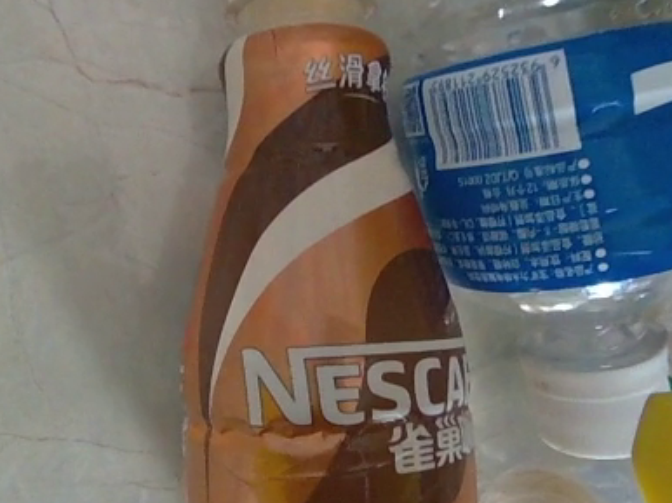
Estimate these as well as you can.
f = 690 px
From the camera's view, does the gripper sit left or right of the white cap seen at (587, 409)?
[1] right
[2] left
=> 2
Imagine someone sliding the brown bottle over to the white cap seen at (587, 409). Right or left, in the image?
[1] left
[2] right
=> 2
